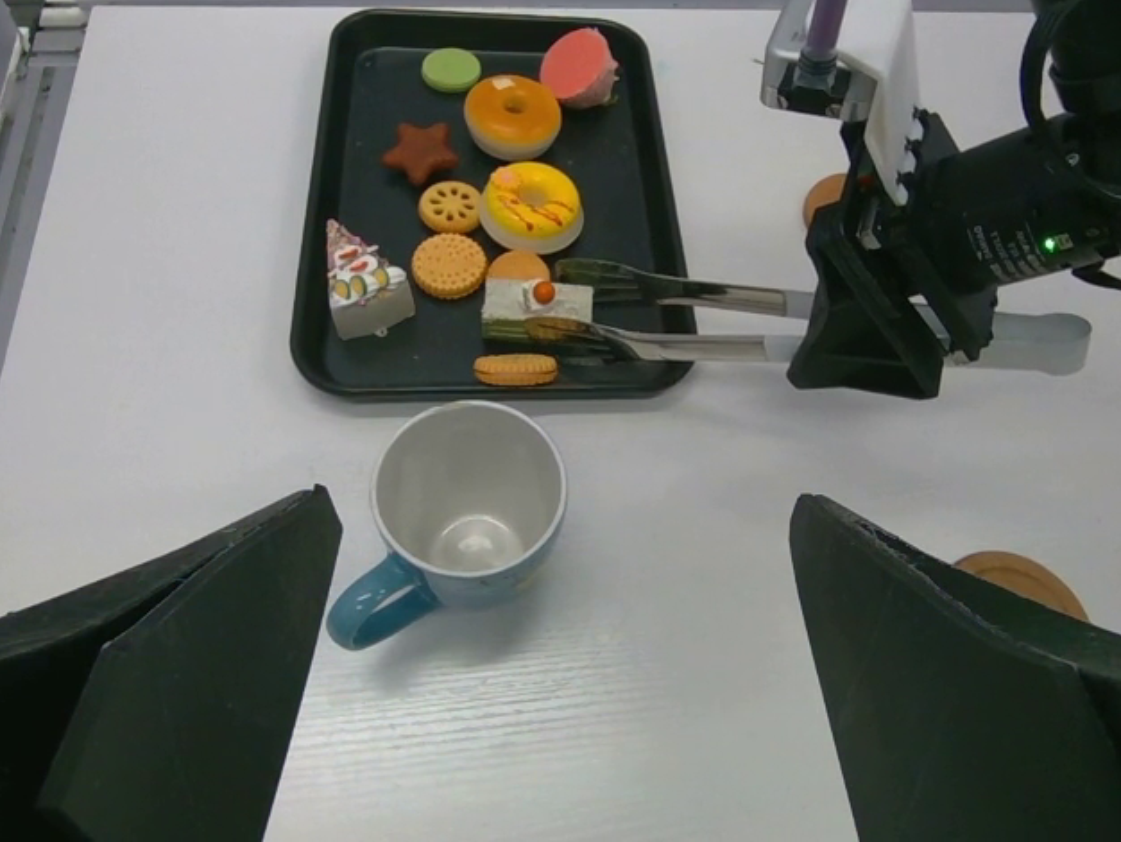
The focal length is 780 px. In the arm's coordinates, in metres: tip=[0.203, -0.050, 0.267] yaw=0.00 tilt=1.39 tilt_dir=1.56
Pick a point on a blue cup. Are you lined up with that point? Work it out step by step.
Blue cup: at (466, 491)
Where the gripper would land if lowered straight down: (531, 710)
Gap right in the picture ≈ -0.039 m
Gap up in the picture ≈ 0.099 m
Picture right, in the arm's axes = (cos(yaw), sin(yaw)) = (cos(0.00), sin(0.00)) = (1.000, 0.000)
Picture up, in the arm's axes = (-sin(yaw), cos(yaw)) = (0.000, 1.000)
Move = gap right · picture right + gap up · picture up = -0.039 · (1.000, 0.000) + 0.099 · (0.000, 1.000) = (-0.039, 0.099) m
Target = tip + move = (0.203, -0.050) + (-0.039, 0.099) = (0.164, 0.049) m
Distance to move = √((-0.039)² + 0.099²) = 0.106 m
Lined up (within 0.02 m)? 0.106 ≥ 0.02, so no
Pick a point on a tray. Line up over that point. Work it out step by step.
Tray: at (409, 366)
Where the gripper would land if lowered straight down: (531, 710)
Gap right in the picture ≈ -0.084 m
Gap up in the picture ≈ 0.194 m
Picture right, in the arm's axes = (cos(yaw), sin(yaw)) = (cos(0.00), sin(0.00)) = (1.000, 0.000)
Picture up, in the arm's axes = (-sin(yaw), cos(yaw)) = (0.000, 1.000)
Move = gap right · picture right + gap up · picture up = -0.084 · (1.000, 0.000) + 0.194 · (0.000, 1.000) = (-0.084, 0.194) m
Target = tip + move = (0.203, -0.050) + (-0.084, 0.194) = (0.119, 0.144) m
Distance to move = √((-0.084)² + 0.194²) = 0.211 m
Lined up before moving (within 0.02 m)? 0.211 ≥ 0.02, so no
